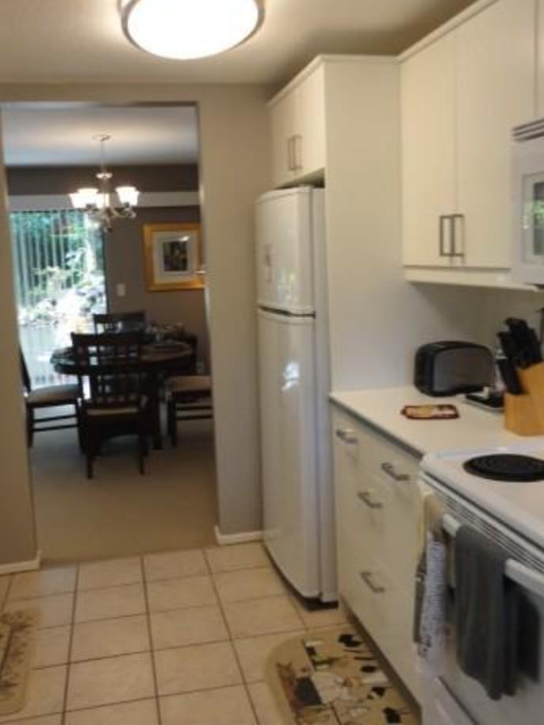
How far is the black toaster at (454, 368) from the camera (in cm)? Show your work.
Opposite edges: (413, 368), (495, 368)
Physical size ~ 30.4 cm
Size in pixels = 495 - 413 = 82 px
Focal length ~ 750 px
Distance from the camera = focal length * physical size / size in pixels = 750 * 30.4 / 82 = 278.0 cm
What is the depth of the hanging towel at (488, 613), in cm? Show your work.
Opposite edges: (474, 530), (489, 696)
Physical size ~ 34.7 cm
Size in pixels = sqrt((489 - 474)**2 + (696 - 530)**2) = 167 px
Distance from the camera = focal length * physical size / size in pixels = 750 * 34.7 / 167 = 155.8 cm
